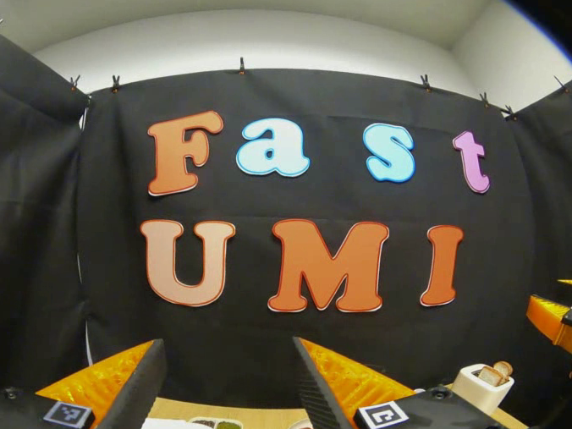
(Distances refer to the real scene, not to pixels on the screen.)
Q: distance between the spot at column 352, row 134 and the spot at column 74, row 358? Around 138.6 centimeters.
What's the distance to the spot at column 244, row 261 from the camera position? The depth is 79.3 centimeters.
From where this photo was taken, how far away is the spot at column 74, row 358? Somewhere near 63.9 centimeters.
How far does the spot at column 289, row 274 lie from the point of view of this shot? Approximately 77.8 centimeters.
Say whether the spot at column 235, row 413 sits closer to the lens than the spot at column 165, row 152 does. yes
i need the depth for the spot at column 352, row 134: It's roughly 89.0 centimeters from the lens.
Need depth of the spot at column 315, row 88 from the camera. It's roughly 94.7 centimeters from the lens.
